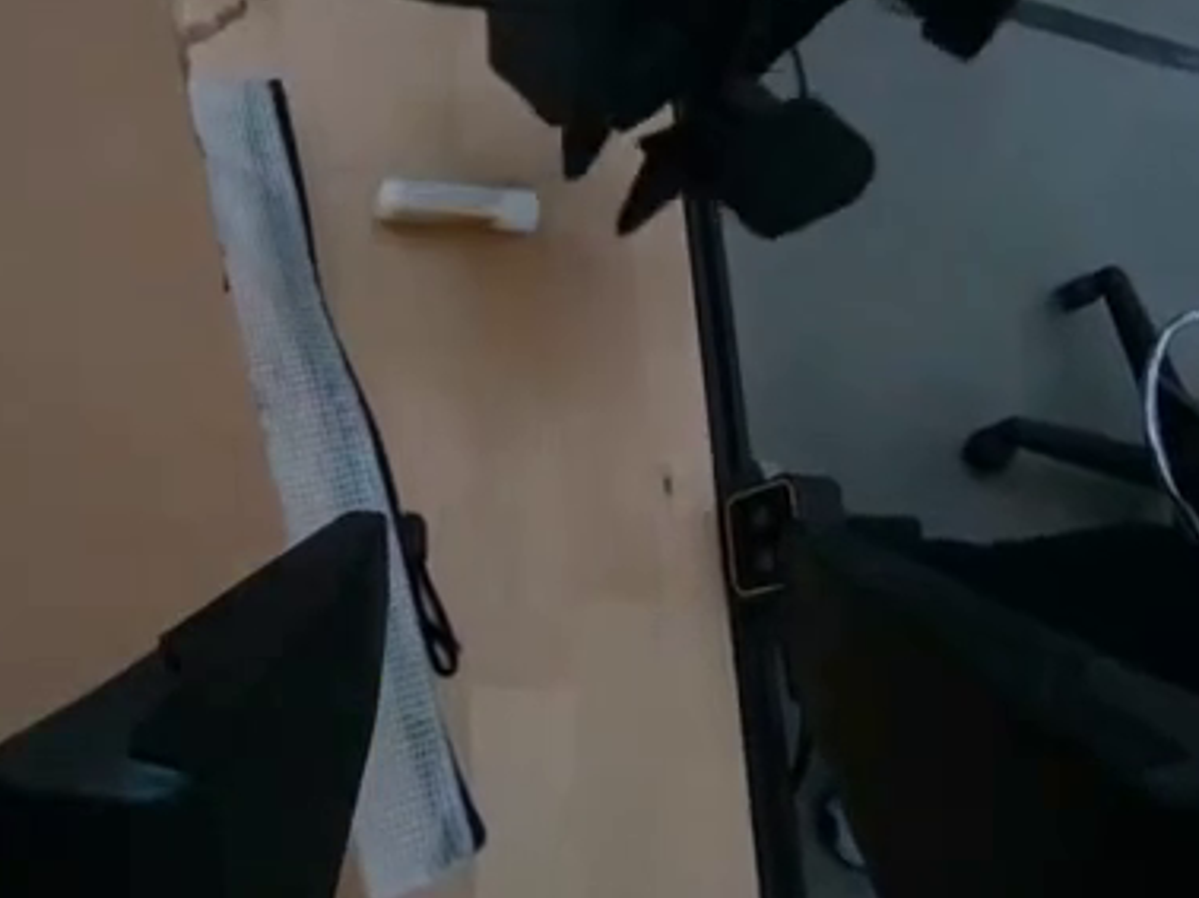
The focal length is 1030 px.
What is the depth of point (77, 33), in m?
0.230
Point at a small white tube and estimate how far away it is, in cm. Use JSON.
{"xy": [417, 204], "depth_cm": 46.4}
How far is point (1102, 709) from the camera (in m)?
0.064
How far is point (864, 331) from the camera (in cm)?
158.5
